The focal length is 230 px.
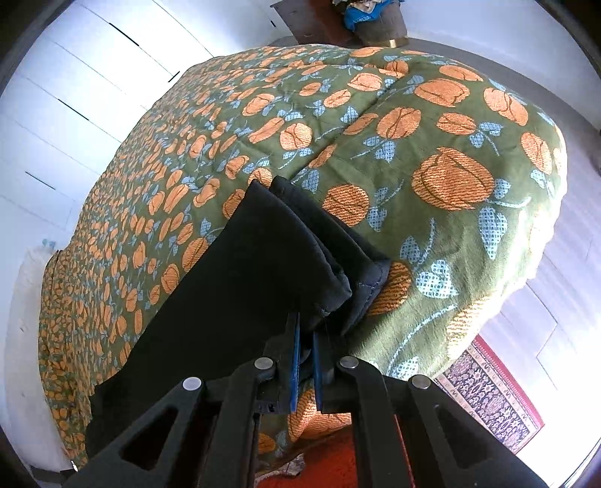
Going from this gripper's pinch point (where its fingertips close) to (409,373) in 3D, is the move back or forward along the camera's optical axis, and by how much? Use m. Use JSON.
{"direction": "back", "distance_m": 0.031}

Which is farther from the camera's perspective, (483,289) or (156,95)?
(156,95)

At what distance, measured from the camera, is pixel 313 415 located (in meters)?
0.114

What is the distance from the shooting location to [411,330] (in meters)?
0.101

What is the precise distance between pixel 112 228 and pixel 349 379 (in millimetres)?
666

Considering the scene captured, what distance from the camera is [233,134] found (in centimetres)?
27.9

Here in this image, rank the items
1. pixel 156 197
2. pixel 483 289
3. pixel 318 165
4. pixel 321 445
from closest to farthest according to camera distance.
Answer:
pixel 483 289 → pixel 321 445 → pixel 318 165 → pixel 156 197

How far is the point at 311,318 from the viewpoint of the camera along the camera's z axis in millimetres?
112

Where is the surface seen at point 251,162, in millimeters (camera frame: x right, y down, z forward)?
(-57, -103, 231)

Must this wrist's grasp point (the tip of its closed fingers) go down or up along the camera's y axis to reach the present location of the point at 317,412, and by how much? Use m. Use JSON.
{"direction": "down", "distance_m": 0.054}

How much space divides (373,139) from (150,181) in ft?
1.527

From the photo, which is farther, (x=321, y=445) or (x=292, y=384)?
(x=321, y=445)

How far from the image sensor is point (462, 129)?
11.7cm

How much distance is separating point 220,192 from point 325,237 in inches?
6.56

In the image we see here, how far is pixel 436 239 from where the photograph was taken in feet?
0.339

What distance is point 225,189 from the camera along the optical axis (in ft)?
0.795

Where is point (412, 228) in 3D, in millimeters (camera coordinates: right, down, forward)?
(59, -16, 117)

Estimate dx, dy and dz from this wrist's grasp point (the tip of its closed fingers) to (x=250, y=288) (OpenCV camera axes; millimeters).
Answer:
(-39, -16, 29)

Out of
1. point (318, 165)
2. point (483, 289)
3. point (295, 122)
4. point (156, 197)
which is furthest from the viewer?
point (156, 197)

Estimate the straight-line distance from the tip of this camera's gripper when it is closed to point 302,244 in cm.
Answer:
4.4

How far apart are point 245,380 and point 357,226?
113 millimetres

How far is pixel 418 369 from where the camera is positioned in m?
0.097

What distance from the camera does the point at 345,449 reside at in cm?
12.3

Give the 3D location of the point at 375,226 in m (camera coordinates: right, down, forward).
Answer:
(0.044, -0.020, 0.138)

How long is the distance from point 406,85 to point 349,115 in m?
0.071

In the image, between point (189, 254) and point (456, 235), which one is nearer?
point (456, 235)

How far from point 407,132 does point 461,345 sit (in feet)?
0.484
